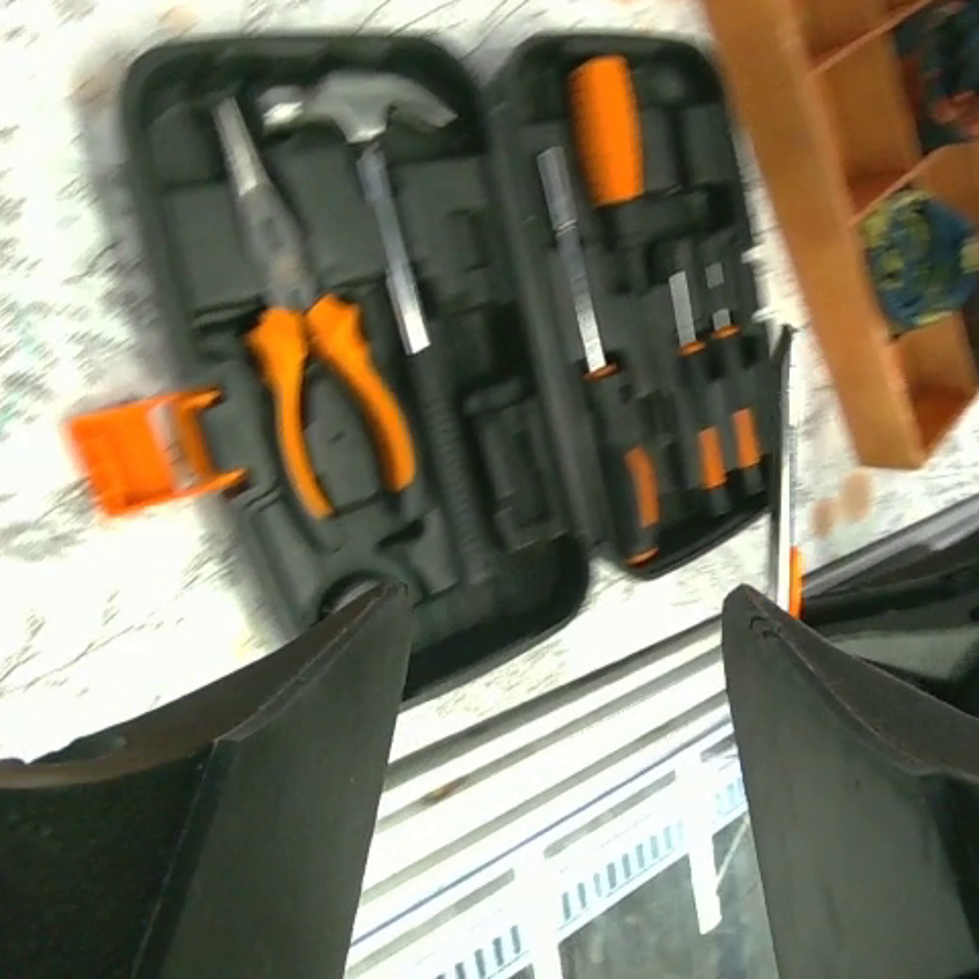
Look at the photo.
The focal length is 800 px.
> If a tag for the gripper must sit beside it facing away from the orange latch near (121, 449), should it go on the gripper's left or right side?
right
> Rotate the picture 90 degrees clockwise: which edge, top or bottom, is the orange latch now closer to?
top
